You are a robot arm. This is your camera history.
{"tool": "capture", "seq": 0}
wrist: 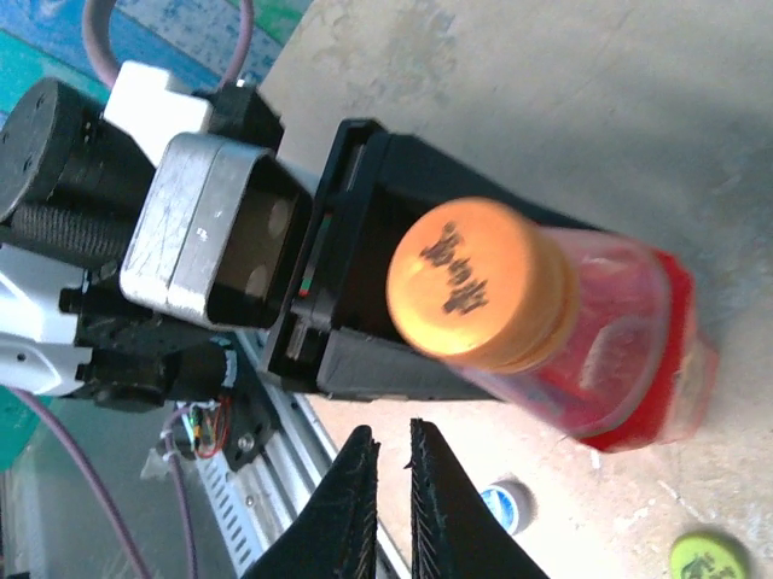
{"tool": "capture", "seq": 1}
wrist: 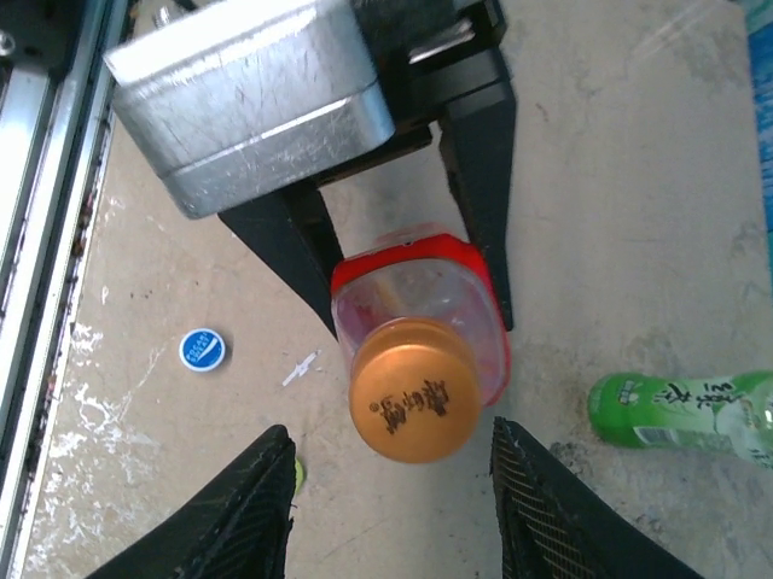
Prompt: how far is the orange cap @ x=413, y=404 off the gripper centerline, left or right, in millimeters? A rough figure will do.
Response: right: 4

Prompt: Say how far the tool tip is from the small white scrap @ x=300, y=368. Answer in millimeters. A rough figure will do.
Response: 265

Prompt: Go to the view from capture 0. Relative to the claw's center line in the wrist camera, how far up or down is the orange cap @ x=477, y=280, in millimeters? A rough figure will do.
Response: up: 38

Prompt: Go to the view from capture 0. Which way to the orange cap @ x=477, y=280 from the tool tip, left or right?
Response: right

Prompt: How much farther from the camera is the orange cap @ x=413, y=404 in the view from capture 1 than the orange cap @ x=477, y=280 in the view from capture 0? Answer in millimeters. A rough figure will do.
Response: 23

